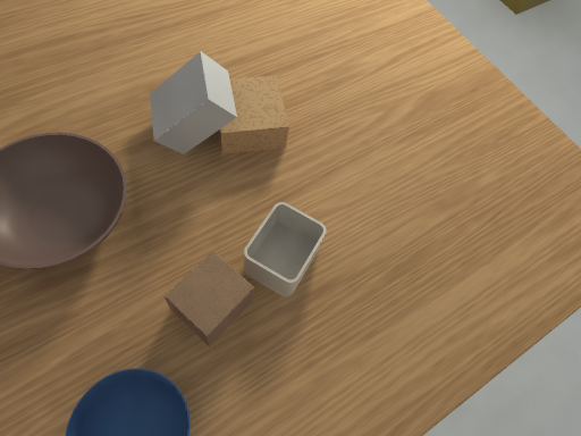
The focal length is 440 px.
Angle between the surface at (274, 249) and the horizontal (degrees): 0
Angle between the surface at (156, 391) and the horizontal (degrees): 0
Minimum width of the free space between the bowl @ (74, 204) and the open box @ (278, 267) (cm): 12
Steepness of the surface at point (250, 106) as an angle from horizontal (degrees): 0
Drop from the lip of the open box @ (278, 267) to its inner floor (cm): 4
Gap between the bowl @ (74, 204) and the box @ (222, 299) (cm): 8
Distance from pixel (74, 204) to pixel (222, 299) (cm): 20
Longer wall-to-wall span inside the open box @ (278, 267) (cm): 7
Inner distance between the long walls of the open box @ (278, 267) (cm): 5
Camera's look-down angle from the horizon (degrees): 62
